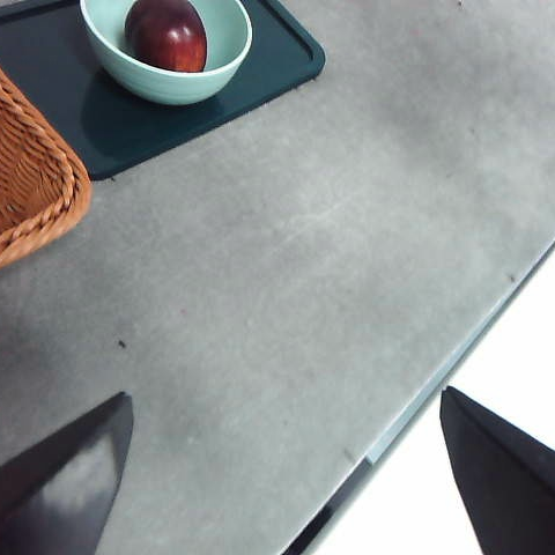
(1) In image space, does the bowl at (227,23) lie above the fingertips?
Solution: yes
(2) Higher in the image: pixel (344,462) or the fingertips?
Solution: the fingertips
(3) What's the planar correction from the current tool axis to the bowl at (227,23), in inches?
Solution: left by 1.9, then up by 4.5
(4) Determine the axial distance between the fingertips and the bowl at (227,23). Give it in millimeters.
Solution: 353
